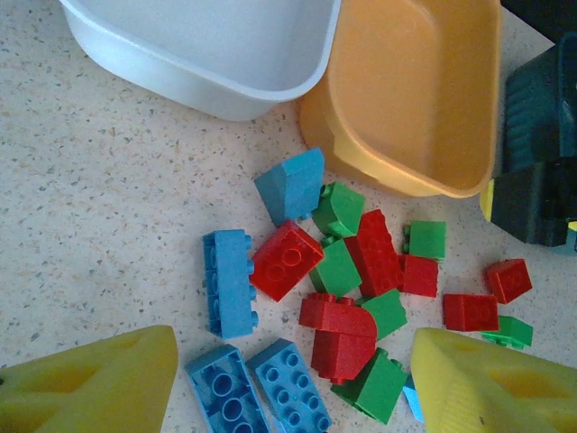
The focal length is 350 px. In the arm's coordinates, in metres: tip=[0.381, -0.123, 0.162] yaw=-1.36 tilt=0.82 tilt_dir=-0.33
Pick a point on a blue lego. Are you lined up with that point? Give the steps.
Blue lego: pixel (233, 319)
Going straight down, the gripper lands at: (182, 312)
Gap right in the picture: about 0.024 m
Gap up in the picture: about -0.003 m
Picture right, in the arm's axes = (cos(yaw), sin(yaw)) = (cos(-1.36), sin(-1.36)) = (0.209, -0.978)
Picture up, in the arm's axes = (-sin(yaw), cos(yaw)) = (0.978, 0.209)
Move = gap right * picture right + gap up * picture up = 0.024 * (0.209, -0.978) + (-0.003) * (0.978, 0.209) = (0.002, -0.024) m
New position = tip + move = (0.381, -0.123) + (0.002, -0.024) = (0.383, -0.147) m
Distance to move = sqrt(0.002^2 + (-0.024)^2) = 0.024 m
Lined up (within 0.02 m)? 0.024 >= 0.02, so no
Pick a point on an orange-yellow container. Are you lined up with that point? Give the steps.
Orange-yellow container: pixel (399, 115)
Going straight down, the gripper lands at: (182, 312)
Gap right in the picture: about 0.189 m
Gap up in the picture: about 0.177 m
Picture right, in the arm's axes = (cos(yaw), sin(yaw)) = (cos(-1.36), sin(-1.36)) = (0.209, -0.978)
Picture up, in the arm's axes = (-sin(yaw), cos(yaw)) = (0.978, 0.209)
Move = gap right * picture right + gap up * picture up = 0.189 * (0.209, -0.978) + 0.177 * (0.978, 0.209) = (0.213, -0.148) m
New position = tip + move = (0.381, -0.123) + (0.213, -0.148) = (0.594, -0.271) m
Distance to move = sqrt(0.213^2 + (-0.148)^2) = 0.259 m
Lined up (within 0.02 m)? 0.259 >= 0.02, so no
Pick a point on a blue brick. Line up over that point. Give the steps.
Blue brick: pixel (279, 369)
Going straight down, the gripper lands at: (182, 312)
Gap right in the picture: about 0.060 m
Gap up in the picture: about -0.036 m
Picture right, in the arm's axes = (cos(yaw), sin(yaw)) = (cos(-1.36), sin(-1.36)) = (0.209, -0.978)
Picture up, in the arm's axes = (-sin(yaw), cos(yaw)) = (0.978, 0.209)
Move = gap right * picture right + gap up * picture up = 0.060 * (0.209, -0.978) + (-0.036) * (0.978, 0.209) = (-0.023, -0.066) m
New position = tip + move = (0.381, -0.123) + (-0.023, -0.066) = (0.358, -0.189) m
Distance to move = sqrt((-0.023)^2 + (-0.066)^2) = 0.070 m
Already lined up (within 0.02 m)? 0.070 >= 0.02, so no
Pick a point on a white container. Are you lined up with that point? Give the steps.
White container: pixel (229, 59)
Going straight down, the gripper lands at: (182, 312)
Gap right in the picture: about 0.021 m
Gap up in the picture: about 0.183 m
Picture right, in the arm's axes = (cos(yaw), sin(yaw)) = (cos(-1.36), sin(-1.36)) = (0.209, -0.978)
Picture up, in the arm's axes = (-sin(yaw), cos(yaw)) = (0.978, 0.209)
Move = gap right * picture right + gap up * picture up = 0.021 * (0.209, -0.978) + 0.183 * (0.978, 0.209) = (0.183, 0.018) m
New position = tip + move = (0.381, -0.123) + (0.183, 0.018) = (0.564, -0.105) m
Distance to move = sqrt(0.183^2 + 0.018^2) = 0.184 m
Lined up (within 0.02 m)? 0.184 >= 0.02, so no
